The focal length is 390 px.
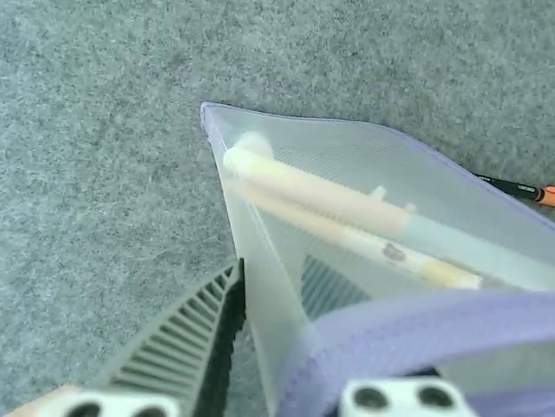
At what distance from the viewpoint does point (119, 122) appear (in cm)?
24.1

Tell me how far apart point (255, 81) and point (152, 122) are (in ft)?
0.234

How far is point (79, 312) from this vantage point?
24.6 cm

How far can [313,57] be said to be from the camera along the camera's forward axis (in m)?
0.264

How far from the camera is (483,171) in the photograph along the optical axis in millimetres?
302

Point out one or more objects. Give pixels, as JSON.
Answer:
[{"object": "pouch", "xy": [364, 199]}]

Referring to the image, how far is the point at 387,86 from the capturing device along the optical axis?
0.912 feet

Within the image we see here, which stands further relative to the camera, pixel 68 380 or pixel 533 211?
pixel 533 211

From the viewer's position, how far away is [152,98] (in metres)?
0.244

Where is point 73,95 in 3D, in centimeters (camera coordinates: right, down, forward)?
(-12.1, -6.7, 23.4)

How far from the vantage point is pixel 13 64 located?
22.5 cm

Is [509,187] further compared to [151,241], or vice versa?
[509,187]

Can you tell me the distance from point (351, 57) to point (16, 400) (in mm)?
309

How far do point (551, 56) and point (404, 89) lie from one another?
13.2cm

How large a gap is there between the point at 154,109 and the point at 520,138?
0.898ft

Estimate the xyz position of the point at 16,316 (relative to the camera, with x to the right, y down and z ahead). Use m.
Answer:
(-0.157, 0.065, 0.238)

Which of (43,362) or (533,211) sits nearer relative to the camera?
(43,362)

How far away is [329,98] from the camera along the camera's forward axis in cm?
26.9
